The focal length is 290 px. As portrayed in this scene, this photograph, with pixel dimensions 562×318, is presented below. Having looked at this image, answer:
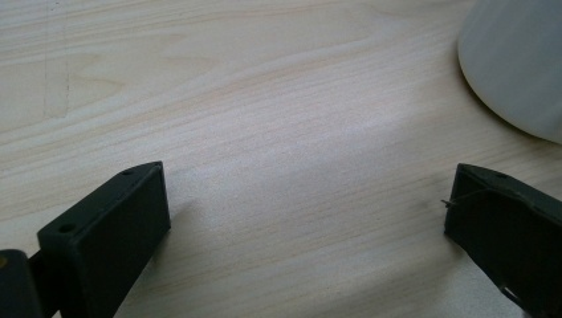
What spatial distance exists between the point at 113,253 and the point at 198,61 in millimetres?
95

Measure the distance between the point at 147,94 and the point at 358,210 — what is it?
10.0 centimetres

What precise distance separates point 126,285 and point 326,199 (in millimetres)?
67

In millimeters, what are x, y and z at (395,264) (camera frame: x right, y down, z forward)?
(39, 36, 97)

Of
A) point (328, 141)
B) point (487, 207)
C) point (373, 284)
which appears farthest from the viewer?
point (328, 141)

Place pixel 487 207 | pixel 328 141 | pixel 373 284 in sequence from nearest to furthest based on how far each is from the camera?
pixel 487 207 → pixel 373 284 → pixel 328 141

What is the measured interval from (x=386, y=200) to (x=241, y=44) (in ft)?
0.313

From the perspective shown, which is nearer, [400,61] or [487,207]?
[487,207]

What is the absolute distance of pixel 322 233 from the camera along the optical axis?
0.101 metres

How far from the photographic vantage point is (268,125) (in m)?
0.118

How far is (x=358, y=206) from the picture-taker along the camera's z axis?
105 mm

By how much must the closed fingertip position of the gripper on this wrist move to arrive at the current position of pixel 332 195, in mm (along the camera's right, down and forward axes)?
(9, 6, -7)

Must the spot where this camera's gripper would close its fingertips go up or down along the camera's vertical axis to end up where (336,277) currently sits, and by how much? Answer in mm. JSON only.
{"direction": "down", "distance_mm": 32}

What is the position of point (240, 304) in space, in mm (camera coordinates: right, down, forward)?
(-13, 46, 92)

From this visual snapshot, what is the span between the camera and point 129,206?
69 millimetres

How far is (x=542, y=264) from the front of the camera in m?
0.062

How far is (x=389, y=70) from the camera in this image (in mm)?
130

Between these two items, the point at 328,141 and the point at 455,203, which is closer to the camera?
the point at 455,203

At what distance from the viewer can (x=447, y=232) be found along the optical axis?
0.327ft

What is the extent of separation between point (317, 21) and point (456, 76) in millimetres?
70

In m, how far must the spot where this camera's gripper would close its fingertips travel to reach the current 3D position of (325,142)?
0.016

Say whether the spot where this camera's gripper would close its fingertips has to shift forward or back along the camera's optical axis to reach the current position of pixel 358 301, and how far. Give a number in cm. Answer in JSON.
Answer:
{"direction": "back", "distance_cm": 2.1}

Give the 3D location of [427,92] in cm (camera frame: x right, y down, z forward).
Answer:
(6.4, -3.0, 12.6)

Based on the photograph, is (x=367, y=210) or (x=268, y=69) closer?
(x=367, y=210)

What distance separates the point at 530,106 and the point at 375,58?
6.2 cm

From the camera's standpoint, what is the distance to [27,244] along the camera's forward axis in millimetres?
98

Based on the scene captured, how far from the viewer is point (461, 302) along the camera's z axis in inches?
3.64
